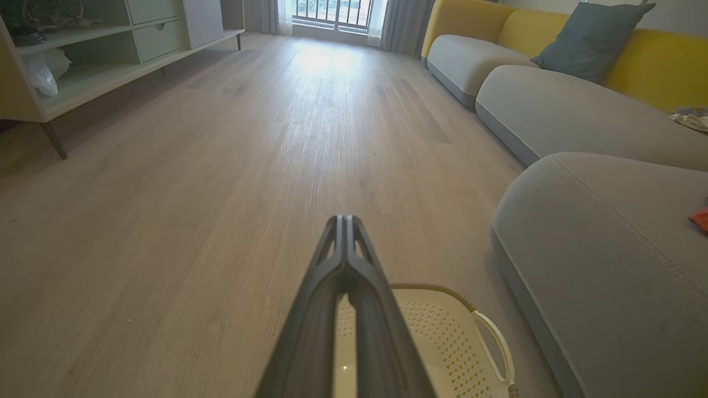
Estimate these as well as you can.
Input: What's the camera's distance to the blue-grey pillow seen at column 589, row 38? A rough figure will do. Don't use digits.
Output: One hundred forty-two centimetres.
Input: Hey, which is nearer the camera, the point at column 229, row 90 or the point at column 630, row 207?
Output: The point at column 630, row 207.
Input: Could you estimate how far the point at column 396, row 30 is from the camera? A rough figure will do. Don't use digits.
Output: Three hundred twenty centimetres.
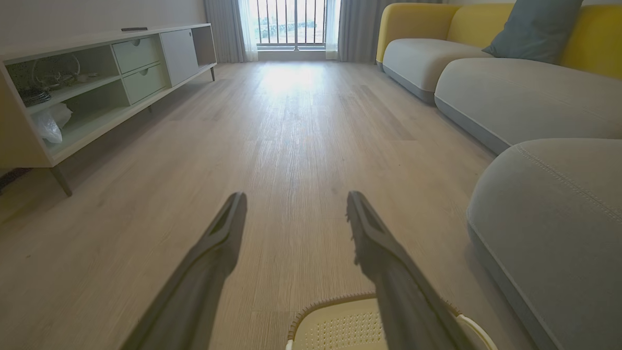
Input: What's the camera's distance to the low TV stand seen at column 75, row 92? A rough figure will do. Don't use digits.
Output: Ninety-three centimetres.
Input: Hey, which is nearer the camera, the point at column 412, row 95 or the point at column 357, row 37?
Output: The point at column 412, row 95.
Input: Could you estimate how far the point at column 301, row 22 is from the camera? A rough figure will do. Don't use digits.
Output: Three hundred thirty-two centimetres.
